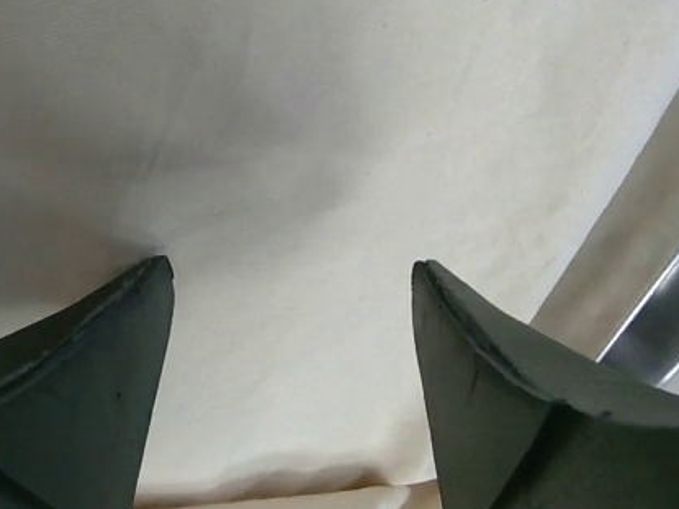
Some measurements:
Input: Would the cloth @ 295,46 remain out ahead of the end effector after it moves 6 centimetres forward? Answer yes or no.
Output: No.
